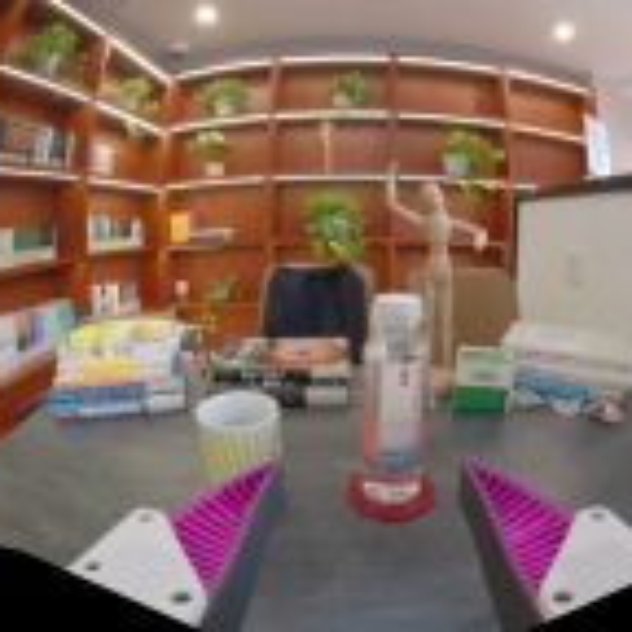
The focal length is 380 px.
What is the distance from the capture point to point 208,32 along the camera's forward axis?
1.936m

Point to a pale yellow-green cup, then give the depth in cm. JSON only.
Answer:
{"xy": [239, 436], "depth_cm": 30.4}

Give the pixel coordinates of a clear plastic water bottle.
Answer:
[397,388]

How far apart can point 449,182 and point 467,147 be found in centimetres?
27.7

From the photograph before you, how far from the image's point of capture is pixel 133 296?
2431 millimetres

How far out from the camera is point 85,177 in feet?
5.254

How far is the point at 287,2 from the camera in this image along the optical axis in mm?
1657

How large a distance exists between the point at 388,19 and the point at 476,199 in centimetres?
136.9

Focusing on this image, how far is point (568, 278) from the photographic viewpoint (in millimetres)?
978

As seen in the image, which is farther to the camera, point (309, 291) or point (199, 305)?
point (199, 305)

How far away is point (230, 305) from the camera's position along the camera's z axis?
2.694 m

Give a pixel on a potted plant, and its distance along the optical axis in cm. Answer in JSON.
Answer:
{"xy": [331, 234], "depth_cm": 239.6}

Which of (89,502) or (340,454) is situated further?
(340,454)

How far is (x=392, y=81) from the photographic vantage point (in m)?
2.169

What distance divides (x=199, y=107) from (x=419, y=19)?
166.7cm

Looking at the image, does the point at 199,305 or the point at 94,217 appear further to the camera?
the point at 199,305

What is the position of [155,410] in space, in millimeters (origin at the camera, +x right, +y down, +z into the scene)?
(-241, 138, 523)

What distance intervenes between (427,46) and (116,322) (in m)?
2.629

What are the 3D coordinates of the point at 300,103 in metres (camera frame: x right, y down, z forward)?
(-0.149, -1.484, 2.396)

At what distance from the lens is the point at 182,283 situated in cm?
272.1

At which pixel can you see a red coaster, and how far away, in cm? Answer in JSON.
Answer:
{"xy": [392, 511], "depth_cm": 30.9}

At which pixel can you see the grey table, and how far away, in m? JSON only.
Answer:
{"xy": [357, 572], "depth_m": 0.245}
